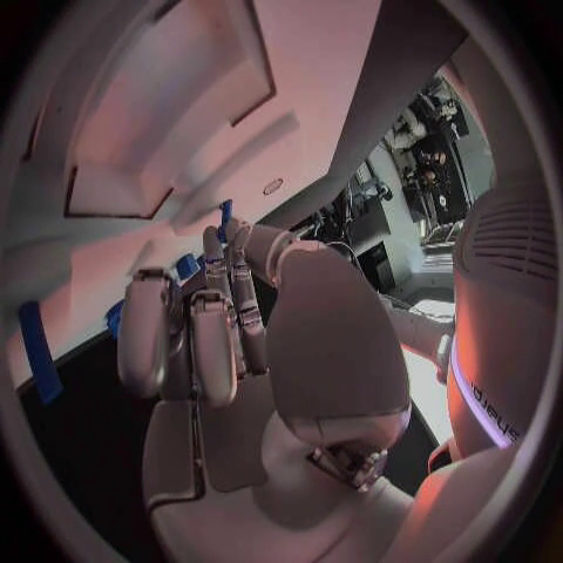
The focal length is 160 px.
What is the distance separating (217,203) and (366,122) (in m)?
0.172

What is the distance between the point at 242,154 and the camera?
0.082m

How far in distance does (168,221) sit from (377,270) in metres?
3.370

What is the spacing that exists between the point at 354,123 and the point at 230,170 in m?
0.133

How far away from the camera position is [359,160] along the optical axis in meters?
0.247

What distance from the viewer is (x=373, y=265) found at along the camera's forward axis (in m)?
2.759

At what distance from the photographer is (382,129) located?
15.4 centimetres

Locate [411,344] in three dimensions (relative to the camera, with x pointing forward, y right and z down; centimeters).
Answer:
(32.9, 36.9, 13.8)

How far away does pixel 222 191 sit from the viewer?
0.104m

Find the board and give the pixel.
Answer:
(153, 128)

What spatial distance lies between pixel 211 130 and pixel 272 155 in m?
0.070

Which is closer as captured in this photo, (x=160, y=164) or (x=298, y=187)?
(x=160, y=164)

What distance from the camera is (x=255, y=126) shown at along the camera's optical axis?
0.070 meters

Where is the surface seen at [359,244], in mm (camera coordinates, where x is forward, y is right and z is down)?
(1379, 789, -286)

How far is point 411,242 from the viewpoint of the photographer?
2.482 metres

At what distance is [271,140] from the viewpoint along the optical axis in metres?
0.087

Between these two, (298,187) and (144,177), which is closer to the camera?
(144,177)
